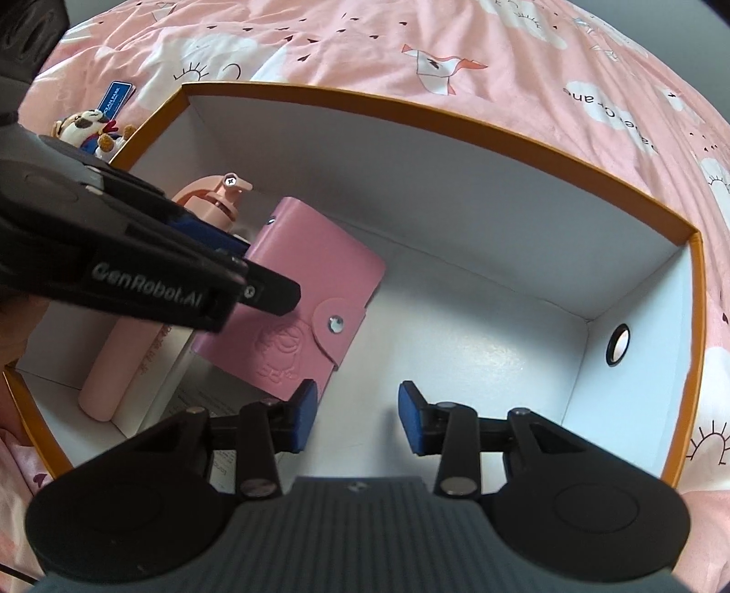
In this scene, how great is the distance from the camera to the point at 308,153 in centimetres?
18.6

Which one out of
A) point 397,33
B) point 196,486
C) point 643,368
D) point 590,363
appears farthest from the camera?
point 397,33

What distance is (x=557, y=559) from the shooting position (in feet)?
0.11

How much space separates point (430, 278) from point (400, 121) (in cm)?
10.9

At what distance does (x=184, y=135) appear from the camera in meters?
0.19

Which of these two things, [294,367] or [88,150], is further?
[88,150]

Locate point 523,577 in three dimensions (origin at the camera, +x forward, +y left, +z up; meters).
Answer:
(0.032, -0.023, -0.038)

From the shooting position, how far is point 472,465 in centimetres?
6.2

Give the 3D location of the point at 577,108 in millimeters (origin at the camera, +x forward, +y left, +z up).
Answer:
(305, -271, 246)

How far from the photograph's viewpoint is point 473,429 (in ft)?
0.27

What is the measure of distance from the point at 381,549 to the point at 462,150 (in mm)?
145

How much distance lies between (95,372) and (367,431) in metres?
0.17

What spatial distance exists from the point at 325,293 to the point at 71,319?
0.17 metres

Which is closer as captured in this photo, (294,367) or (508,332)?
(294,367)

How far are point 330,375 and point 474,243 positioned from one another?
0.11m

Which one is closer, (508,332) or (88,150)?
(508,332)

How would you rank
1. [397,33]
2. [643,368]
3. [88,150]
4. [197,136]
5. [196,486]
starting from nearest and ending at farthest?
1. [196,486]
2. [643,368]
3. [197,136]
4. [88,150]
5. [397,33]

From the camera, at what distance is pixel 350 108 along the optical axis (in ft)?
0.46

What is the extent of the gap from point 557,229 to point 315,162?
0.460 feet

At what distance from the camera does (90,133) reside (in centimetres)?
23.2

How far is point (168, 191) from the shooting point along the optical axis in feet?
0.64

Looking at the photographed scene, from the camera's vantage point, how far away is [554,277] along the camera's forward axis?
176 mm

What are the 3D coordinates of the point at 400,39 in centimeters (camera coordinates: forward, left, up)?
(31.0, -5.0, 31.5)
